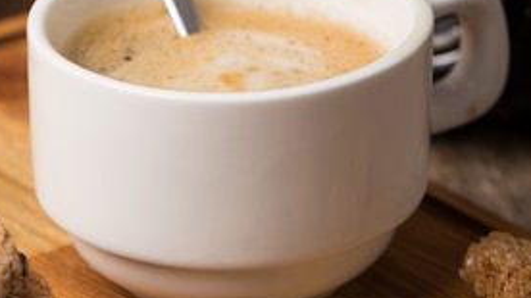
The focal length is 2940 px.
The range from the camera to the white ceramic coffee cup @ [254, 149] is 25.1 inches.
